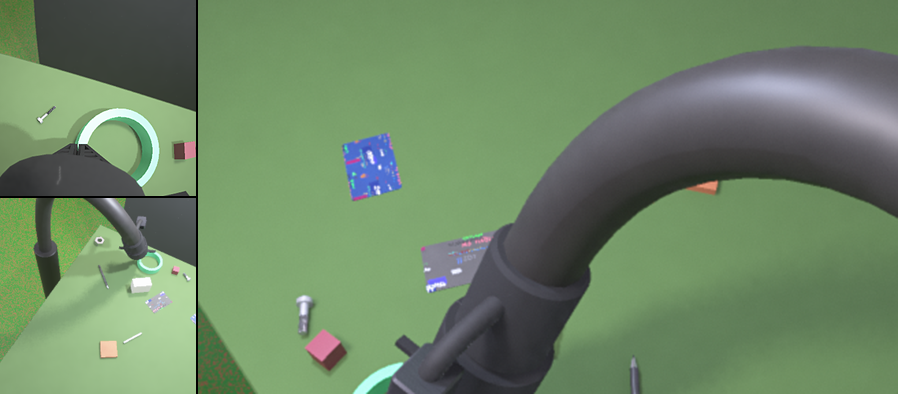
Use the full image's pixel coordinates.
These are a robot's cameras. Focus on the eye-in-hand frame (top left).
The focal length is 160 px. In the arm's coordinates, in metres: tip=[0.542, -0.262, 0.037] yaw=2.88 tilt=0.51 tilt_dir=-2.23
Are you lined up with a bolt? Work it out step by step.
Bolt: pixel (46, 115)
Going straight down, the gripper lands at: (73, 148)
Error right in the image ≈ -0.032 m
Error up in the image ≈ 0.035 m
Image right, in the arm's axes = (cos(yaw), sin(yaw)) = (cos(2.88), sin(2.88)) = (-0.966, 0.259)
Image up, in the arm's axes = (-sin(yaw), cos(yaw)) = (-0.259, -0.966)
Move = error right × image right + error up × image up = -0.032 × (-0.966, 0.259) + 0.035 × (-0.259, -0.966) = (0.022, -0.042) m
Target = tip + move = (0.542, -0.262) + (0.022, -0.042) = (0.564, -0.304) m
Distance to move = √(0.022² + (-0.042)²) = 0.047 m
Lined up (within 0.02 m)? 0.047 ≥ 0.02, so no
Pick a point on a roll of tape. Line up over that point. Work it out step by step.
Roll of tape: pixel (142, 133)
Going straight down, the gripper lands at: (73, 148)
Error right in the image ≈ 0.080 m
Error up in the image ≈ 0.016 m
Image right, in the arm's axes = (cos(yaw), sin(yaw)) = (cos(2.88), sin(2.88)) = (-0.966, 0.259)
Image up, in the arm's axes = (-sin(yaw), cos(yaw)) = (-0.259, -0.966)
Move = error right × image right + error up × image up = 0.080 × (-0.966, 0.259) + 0.016 × (-0.259, -0.966) = (-0.081, 0.005) m
Target = tip + move = (0.542, -0.262) + (-0.081, 0.005) = (0.461, -0.257) m
Distance to move = √((-0.081)² + 0.005²) = 0.081 m
Already lined up (within 0.02 m)? 0.081 ≥ 0.02, so no
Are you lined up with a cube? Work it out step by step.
Cube: pixel (184, 150)
Going straight down, the gripper lands at: (73, 148)
Error right in the image ≈ 0.139 m
Error up in the image ≈ -0.012 m
Image right, in the arm's axes = (cos(yaw), sin(yaw)) = (cos(2.88), sin(2.88)) = (-0.966, 0.259)
Image up, in the arm's axes = (-sin(yaw), cos(yaw)) = (-0.259, -0.966)
Move = error right × image right + error up × image up = 0.139 × (-0.966, 0.259) + (-0.012) × (-0.259, -0.966) = (-0.131, 0.048) m
Target = tip + move = (0.542, -0.262) + (-0.131, 0.048) = (0.411, -0.214) m
Distance to move = √((-0.131)² + 0.048²) = 0.140 m
Lined up (within 0.02 m)? 0.140 ≥ 0.02, so no
